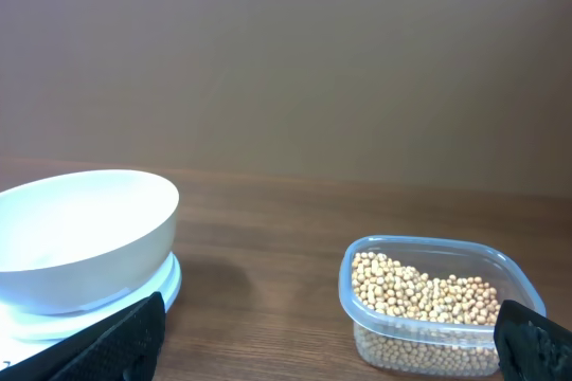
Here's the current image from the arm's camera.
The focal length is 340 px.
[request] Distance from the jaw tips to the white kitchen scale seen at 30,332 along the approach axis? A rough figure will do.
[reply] 12 cm
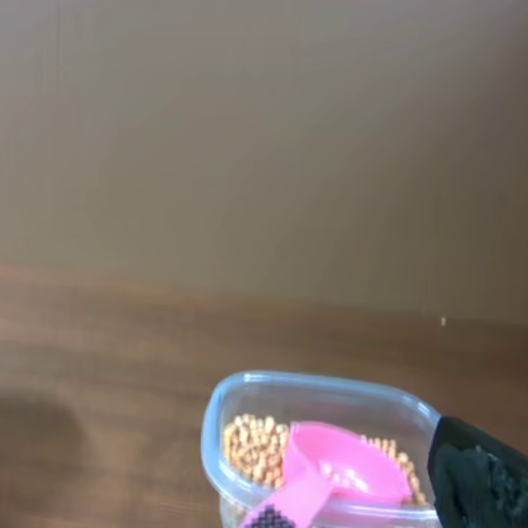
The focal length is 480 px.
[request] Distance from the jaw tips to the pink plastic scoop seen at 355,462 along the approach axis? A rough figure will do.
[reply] 16 cm
